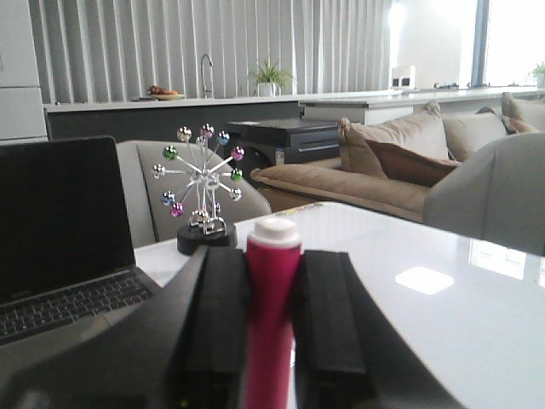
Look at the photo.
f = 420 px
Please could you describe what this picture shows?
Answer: A gripper holds an upright object over a glossy table with a laptop and a decorative ornament on it, with a sofa and a kitchen area in the background.
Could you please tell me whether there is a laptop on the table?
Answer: Yes, there is an open laptop on the left side of the table.
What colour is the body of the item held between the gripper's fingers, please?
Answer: Pinkish red.
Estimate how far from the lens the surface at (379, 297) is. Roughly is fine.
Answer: around 552 mm
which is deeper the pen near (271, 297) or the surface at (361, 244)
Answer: the surface at (361, 244)
